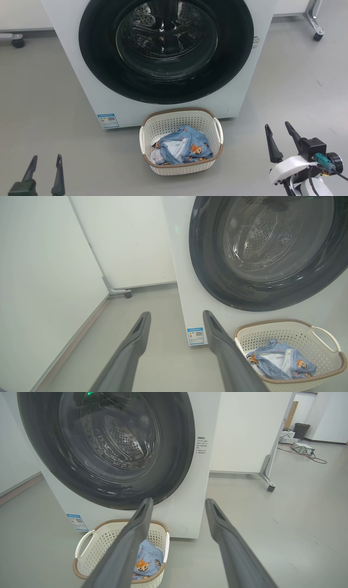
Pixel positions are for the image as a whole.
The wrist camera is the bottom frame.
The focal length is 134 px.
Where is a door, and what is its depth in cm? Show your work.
Pixel: (176, 459)
Opposite edges: (35, 451), (193, 451)
Size in pixels = 193 - 35 = 158 px
Actual size ≈ 41.3 cm
Distance = focal length × actual size / size in pixels = 134 × 41.3 / 158 = 35.0 cm
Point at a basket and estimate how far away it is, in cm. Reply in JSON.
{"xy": [90, 555], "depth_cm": 44.8}
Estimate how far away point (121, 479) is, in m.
0.447
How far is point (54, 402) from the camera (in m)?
0.307
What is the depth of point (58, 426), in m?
0.335
